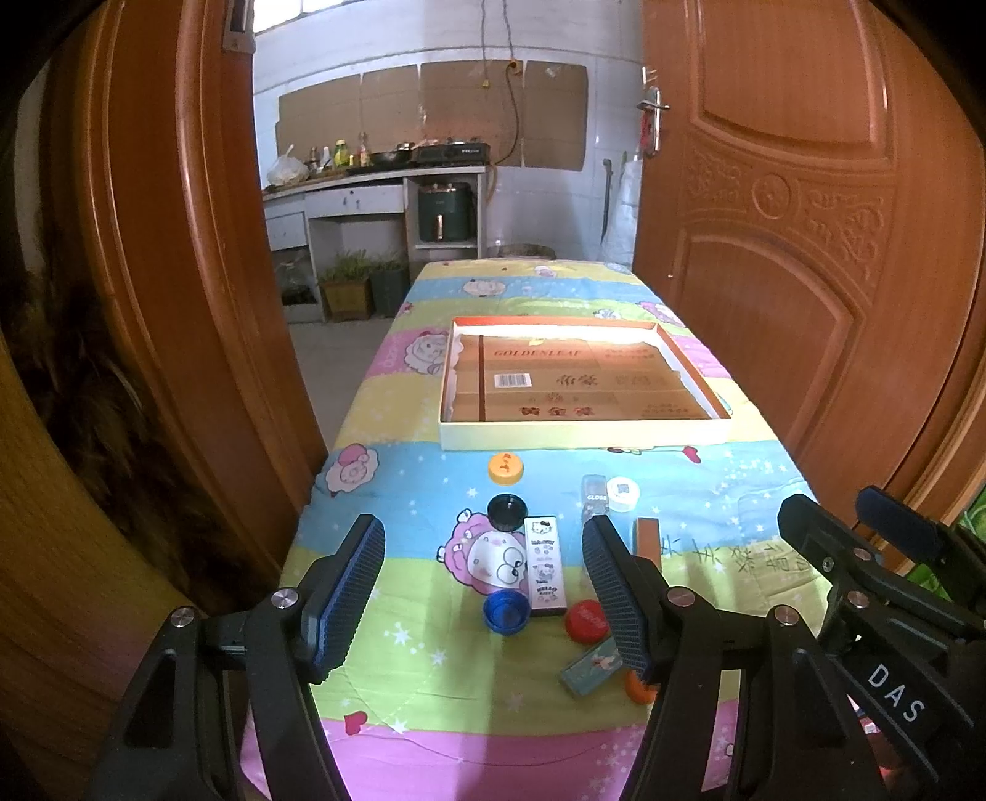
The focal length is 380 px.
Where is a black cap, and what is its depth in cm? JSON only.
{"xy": [508, 512], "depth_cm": 28.7}
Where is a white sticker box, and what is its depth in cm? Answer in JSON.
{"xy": [545, 564], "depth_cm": 25.1}
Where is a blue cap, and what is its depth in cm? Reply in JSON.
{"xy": [508, 611], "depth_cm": 22.3}
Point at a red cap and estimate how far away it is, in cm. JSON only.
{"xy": [586, 622], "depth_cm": 21.2}
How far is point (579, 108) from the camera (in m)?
1.479
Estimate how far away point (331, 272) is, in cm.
175.8
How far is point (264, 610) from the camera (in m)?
0.066
